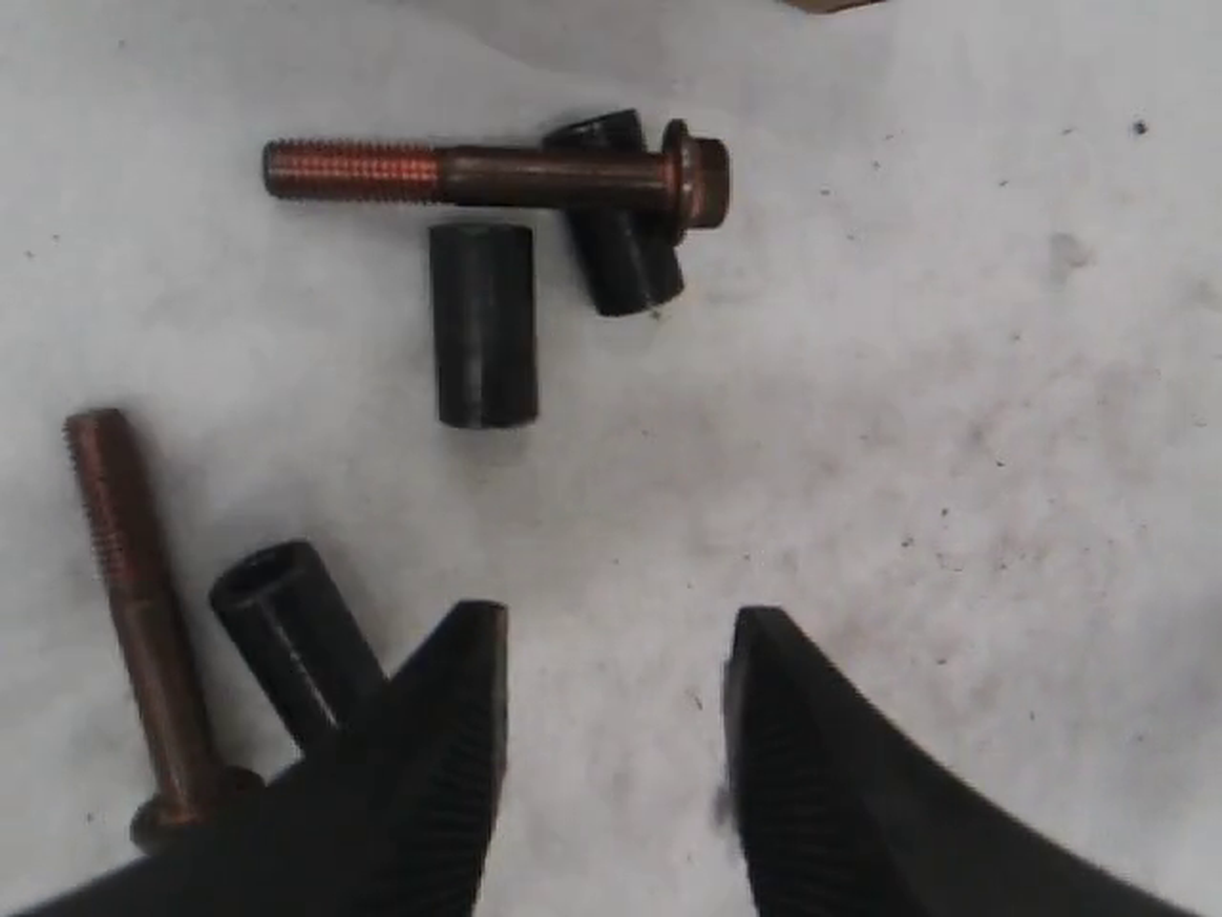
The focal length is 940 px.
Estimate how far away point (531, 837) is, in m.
0.20
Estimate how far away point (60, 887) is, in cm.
15.6
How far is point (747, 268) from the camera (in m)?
0.20
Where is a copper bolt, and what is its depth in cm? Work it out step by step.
Position in the image: (499, 172)
Edges: (299, 198), (728, 178)
Apparent size = sqrt((728 - 299)^2 + (198 - 178)^2) = 429 px
Actual size ≈ 7.1 cm
Depth = focal length * actual size / apparent size = 940 * 7.1 / 429 = 15.6 cm
